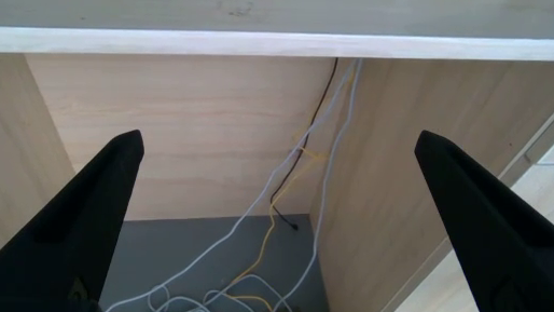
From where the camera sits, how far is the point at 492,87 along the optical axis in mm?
468

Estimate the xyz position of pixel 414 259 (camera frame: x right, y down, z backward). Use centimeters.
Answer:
(24.0, 18.4, -64.9)

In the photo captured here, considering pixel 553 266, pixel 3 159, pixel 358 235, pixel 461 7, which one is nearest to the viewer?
pixel 553 266

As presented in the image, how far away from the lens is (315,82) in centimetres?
83.9

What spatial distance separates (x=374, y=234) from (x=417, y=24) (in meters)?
0.575

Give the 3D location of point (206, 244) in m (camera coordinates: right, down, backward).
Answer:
(-0.226, 0.280, -1.114)

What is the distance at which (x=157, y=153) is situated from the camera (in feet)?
3.113

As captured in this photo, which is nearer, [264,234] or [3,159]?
[3,159]

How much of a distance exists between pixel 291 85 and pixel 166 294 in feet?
2.261

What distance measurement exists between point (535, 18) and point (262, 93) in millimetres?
587

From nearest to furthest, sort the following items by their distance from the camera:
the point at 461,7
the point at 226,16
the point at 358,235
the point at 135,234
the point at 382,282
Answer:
the point at 226,16 → the point at 461,7 → the point at 382,282 → the point at 358,235 → the point at 135,234

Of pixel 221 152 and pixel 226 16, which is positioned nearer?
pixel 226 16

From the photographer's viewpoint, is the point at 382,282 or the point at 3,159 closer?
the point at 3,159

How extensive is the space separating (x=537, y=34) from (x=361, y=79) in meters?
0.502

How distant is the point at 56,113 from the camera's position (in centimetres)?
80.3

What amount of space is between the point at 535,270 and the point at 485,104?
0.461 m

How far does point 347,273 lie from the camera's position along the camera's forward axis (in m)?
0.932

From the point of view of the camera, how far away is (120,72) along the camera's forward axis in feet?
2.471

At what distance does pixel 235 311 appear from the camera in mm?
1023

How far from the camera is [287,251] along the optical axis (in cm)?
113.2

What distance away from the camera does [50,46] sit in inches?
9.74

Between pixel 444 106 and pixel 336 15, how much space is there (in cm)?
34.5

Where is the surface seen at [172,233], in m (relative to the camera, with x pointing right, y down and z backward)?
(-0.335, 0.250, -1.122)
